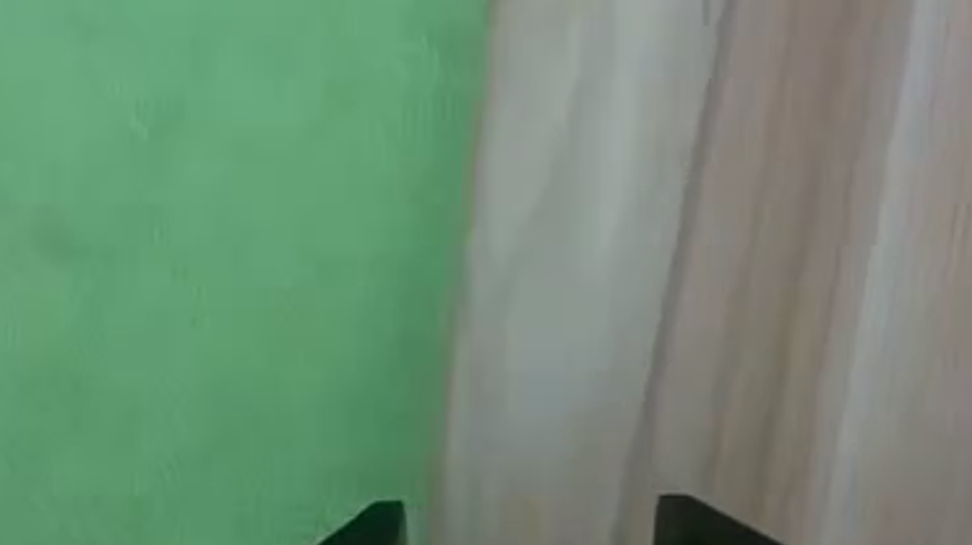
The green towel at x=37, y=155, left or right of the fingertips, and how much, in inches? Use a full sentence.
The left/right gap between the gripper fingers and the green towel measures 3.1 inches left.
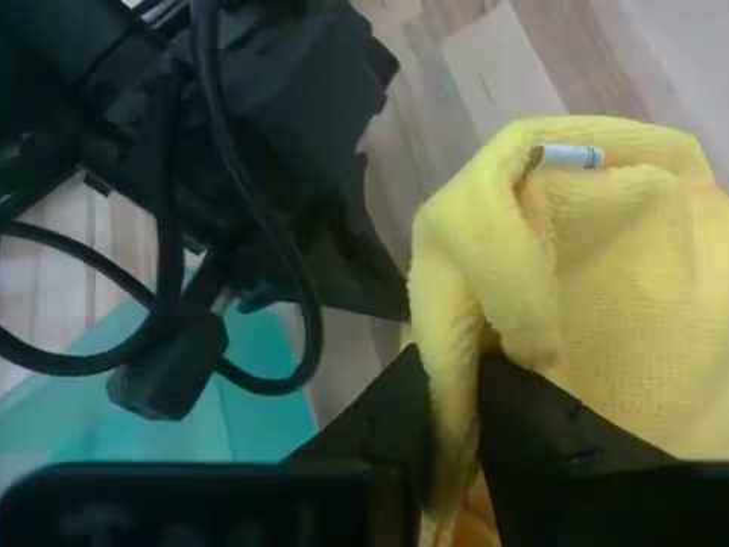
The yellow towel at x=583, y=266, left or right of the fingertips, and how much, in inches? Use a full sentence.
The left/right gap between the gripper fingers and the yellow towel measures 1.2 inches right.
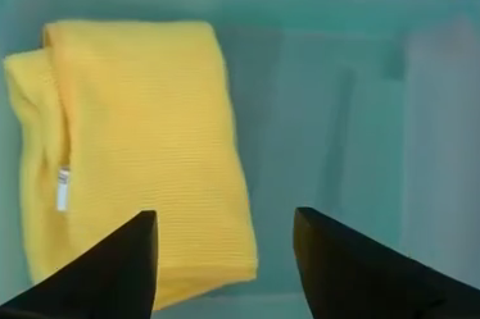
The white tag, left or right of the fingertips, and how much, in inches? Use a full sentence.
The left/right gap between the gripper fingers and the white tag measures 2.6 inches left.
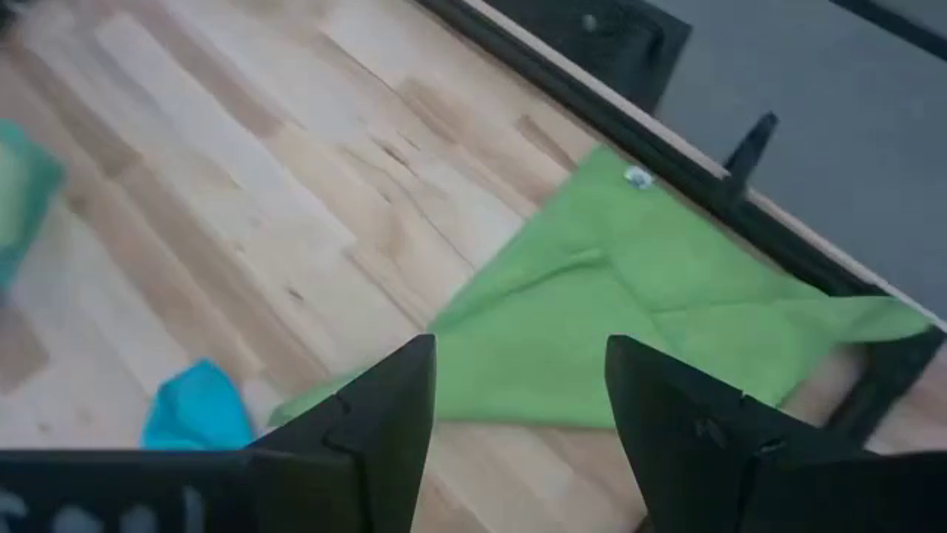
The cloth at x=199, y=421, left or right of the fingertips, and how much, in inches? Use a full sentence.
The left/right gap between the gripper fingers and the cloth at x=199, y=421 measures 9.1 inches left.
